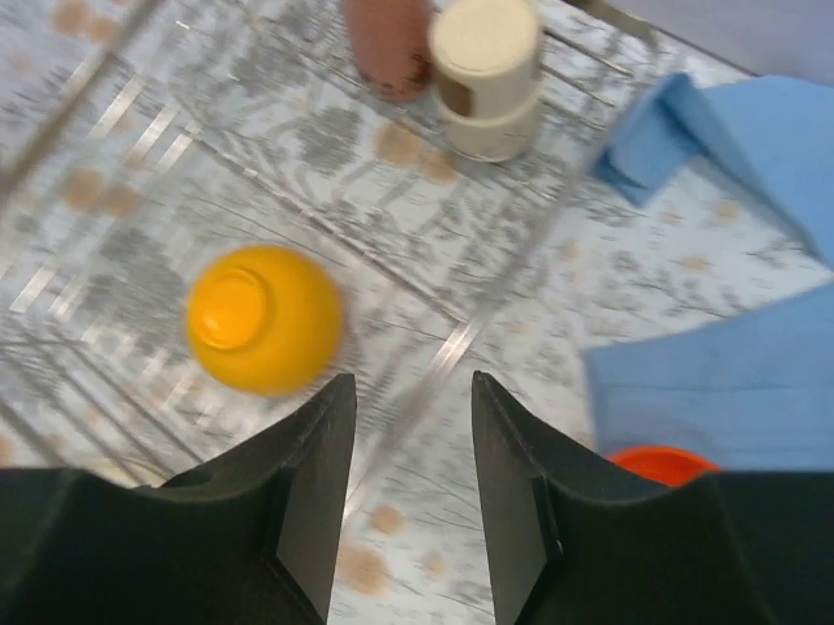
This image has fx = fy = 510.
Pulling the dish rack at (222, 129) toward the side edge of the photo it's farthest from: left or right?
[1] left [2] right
2
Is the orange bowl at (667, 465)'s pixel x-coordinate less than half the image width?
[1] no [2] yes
1
